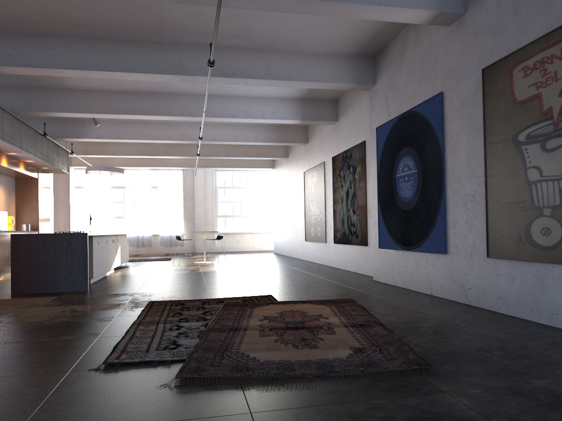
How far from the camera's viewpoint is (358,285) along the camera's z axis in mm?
7938

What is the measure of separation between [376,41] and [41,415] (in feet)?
23.4

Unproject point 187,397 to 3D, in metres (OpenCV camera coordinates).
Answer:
(-0.64, 1.00, 2.75)

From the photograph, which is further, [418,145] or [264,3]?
[418,145]

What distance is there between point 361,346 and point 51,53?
21.8 ft

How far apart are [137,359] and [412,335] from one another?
2266 mm

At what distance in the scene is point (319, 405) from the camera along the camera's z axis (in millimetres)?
2584

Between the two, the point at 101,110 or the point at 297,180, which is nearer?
the point at 101,110

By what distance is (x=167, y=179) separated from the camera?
21.6 m

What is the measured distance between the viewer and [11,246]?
7.72 metres

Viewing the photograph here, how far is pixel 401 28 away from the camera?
24.2 ft

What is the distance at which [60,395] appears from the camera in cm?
283

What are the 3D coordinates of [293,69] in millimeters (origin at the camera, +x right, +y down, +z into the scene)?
(-144, -2574, 8263)

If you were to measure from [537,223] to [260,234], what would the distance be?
1848cm

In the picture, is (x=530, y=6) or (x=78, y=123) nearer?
(x=530, y=6)

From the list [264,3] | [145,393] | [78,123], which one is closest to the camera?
[145,393]

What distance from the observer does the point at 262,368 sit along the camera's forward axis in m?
3.20

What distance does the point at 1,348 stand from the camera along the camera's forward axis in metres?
4.04

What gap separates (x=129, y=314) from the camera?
5565 mm

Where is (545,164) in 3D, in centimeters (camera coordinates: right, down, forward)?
(226, -53, 452)

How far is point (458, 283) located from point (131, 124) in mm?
10282

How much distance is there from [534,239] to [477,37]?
8.06ft

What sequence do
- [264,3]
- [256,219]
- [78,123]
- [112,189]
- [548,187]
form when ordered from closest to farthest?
1. [548,187]
2. [264,3]
3. [78,123]
4. [112,189]
5. [256,219]
